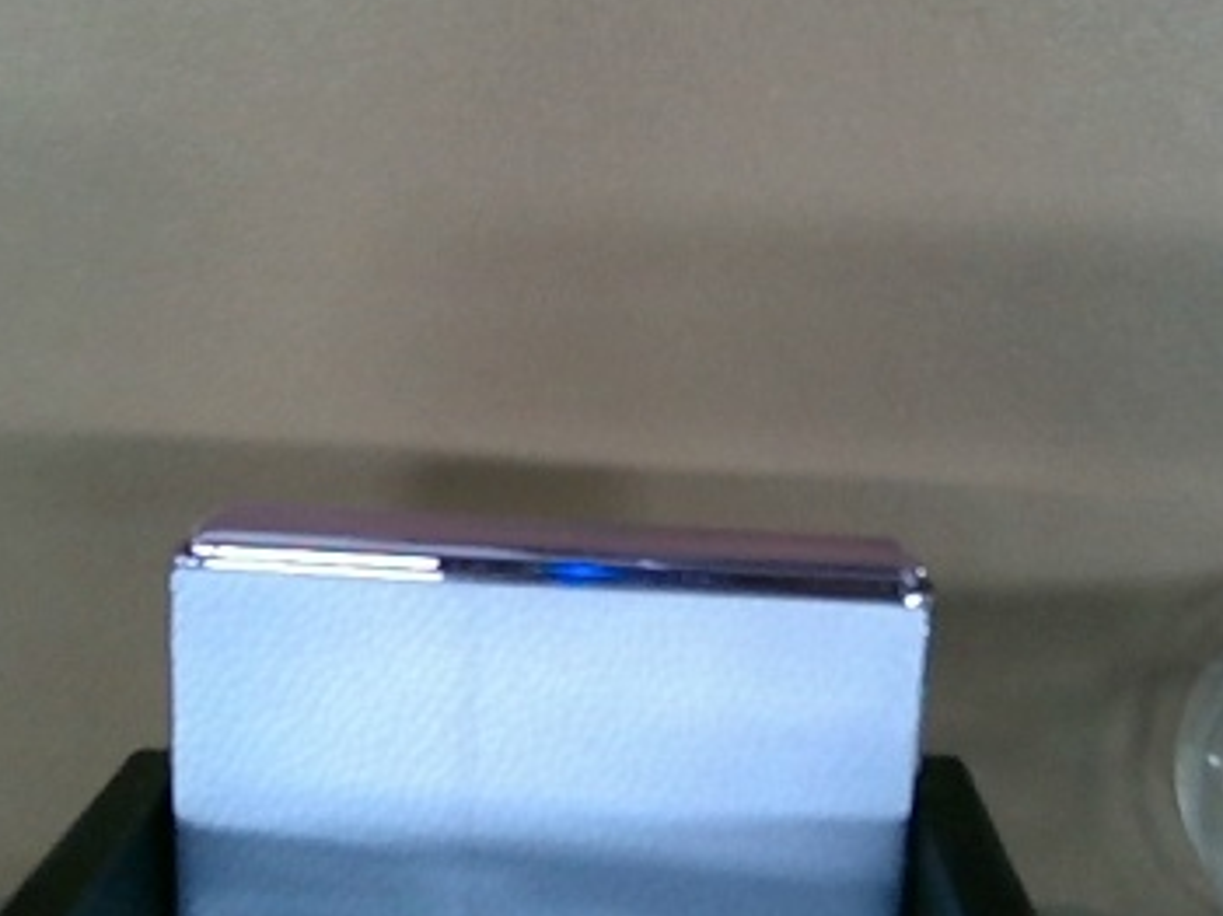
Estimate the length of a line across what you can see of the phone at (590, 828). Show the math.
Actual size ≈ 7.2 cm
Edge pixels: (179, 828), (906, 828)
Size in the image = 906 − 179 = 727 px
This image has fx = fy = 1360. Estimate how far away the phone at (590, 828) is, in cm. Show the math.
Distance = focal length × actual size / size in the image = 1360 × 7.2 / 727 = 13.5 cm
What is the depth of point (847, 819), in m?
0.13
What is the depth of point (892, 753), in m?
0.13
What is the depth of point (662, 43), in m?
0.19
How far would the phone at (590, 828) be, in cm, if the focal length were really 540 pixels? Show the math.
Distance = focal length × actual size / size in the image = 540 × 7.2 / 727 = 5.3 cm
